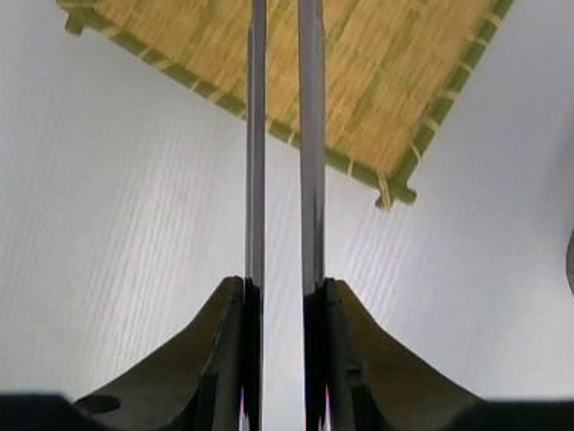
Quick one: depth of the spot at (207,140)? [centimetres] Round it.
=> 35 cm.
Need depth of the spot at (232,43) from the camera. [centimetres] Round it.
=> 34 cm.
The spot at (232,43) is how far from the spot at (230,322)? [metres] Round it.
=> 0.26 m.
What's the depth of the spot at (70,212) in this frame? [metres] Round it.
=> 0.36 m.
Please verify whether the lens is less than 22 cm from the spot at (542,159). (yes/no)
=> No.
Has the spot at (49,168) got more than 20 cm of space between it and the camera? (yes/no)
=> Yes.
